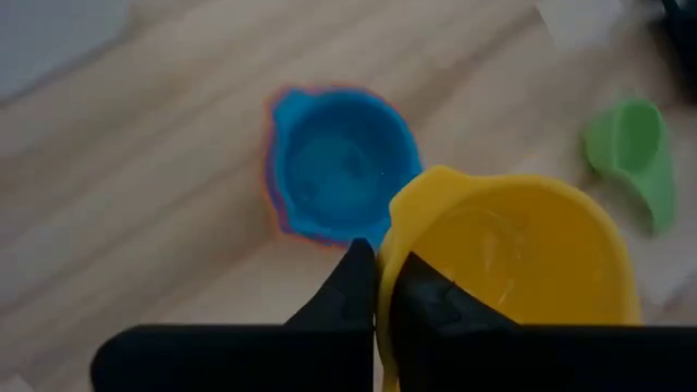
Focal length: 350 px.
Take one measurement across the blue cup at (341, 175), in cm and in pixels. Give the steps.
True size ≈ 8.0 cm
Edge pixels: (334, 244), (352, 88)
Size in the image = sqrt((352 - 334)^2 + (244 - 88)^2) = 157 px
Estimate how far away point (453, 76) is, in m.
0.259
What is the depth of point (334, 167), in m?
0.199
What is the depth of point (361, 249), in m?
0.097
